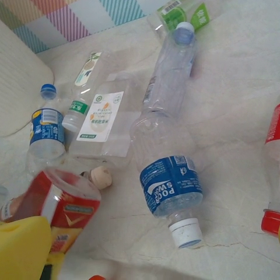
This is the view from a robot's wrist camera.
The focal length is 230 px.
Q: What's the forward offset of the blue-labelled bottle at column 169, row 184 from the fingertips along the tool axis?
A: About 12.4 centimetres
